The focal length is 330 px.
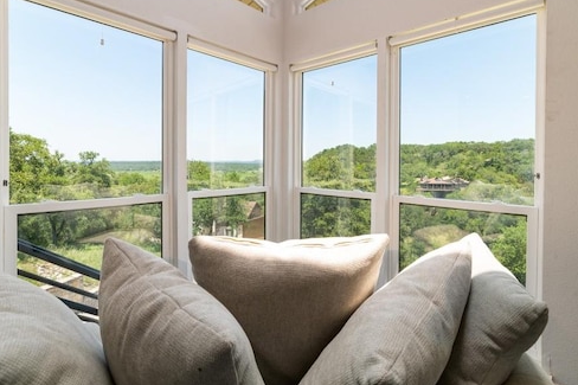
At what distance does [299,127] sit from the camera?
2827 millimetres

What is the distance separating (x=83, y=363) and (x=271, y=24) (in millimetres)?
2631

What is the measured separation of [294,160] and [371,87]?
0.91 m

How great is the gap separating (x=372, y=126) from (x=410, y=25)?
678 mm

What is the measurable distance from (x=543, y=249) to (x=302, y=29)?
219 cm

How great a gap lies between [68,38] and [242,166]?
1362 millimetres

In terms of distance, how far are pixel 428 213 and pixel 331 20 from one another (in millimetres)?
1556

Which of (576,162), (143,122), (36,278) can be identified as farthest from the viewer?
(143,122)

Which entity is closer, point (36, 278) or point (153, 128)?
point (36, 278)

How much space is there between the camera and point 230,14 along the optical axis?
2.35m

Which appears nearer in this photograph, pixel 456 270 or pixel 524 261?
pixel 456 270

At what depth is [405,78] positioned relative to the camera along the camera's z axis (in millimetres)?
2127

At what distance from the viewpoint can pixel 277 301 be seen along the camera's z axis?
1006mm

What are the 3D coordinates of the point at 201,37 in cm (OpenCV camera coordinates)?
(-59, -106, 220)

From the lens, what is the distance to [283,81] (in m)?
2.76

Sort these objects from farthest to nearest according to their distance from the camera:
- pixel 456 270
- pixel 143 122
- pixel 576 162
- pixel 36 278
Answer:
pixel 143 122 → pixel 36 278 → pixel 576 162 → pixel 456 270

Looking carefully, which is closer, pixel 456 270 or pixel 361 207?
pixel 456 270

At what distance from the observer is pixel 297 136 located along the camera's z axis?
283cm

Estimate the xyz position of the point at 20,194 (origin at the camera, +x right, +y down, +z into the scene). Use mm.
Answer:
(-1321, 4, 1694)

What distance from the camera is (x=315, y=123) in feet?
8.90

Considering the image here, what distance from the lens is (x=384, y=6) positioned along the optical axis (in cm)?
207

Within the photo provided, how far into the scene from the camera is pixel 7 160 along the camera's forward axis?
5.38 feet

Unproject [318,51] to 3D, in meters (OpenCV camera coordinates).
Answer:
(0.23, -1.10, 2.48)
